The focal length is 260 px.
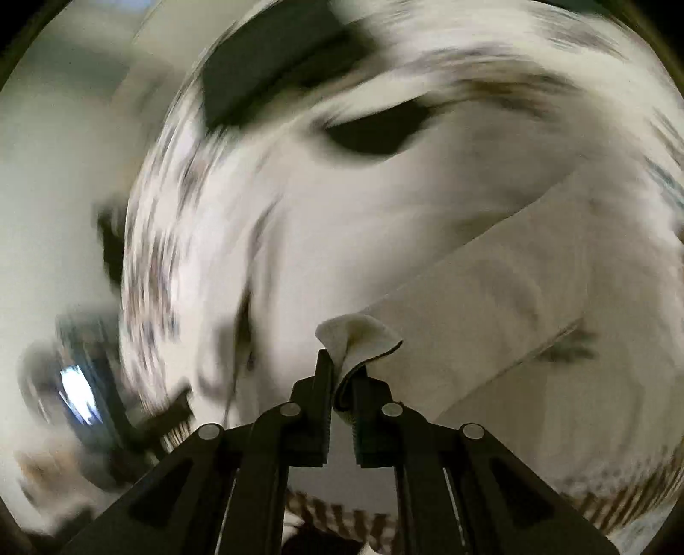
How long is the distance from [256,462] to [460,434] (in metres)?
0.056

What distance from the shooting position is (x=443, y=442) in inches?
2.47

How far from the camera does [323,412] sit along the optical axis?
2.95 inches

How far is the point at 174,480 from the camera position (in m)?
0.043

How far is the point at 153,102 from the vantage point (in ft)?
1.148

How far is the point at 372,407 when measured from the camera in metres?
0.075

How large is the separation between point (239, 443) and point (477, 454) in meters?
0.066

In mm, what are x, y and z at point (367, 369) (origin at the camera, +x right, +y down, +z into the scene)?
(11, 28, 93)

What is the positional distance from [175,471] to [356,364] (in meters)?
0.069

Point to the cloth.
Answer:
(513,308)

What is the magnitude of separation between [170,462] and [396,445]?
0.202 feet

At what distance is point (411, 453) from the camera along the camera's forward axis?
0.054 metres

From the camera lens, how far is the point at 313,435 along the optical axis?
0.219 feet

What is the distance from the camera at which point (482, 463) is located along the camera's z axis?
0.050m

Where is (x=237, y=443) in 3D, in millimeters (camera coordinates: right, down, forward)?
(-29, 44, 62)

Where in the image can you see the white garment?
[359,337]
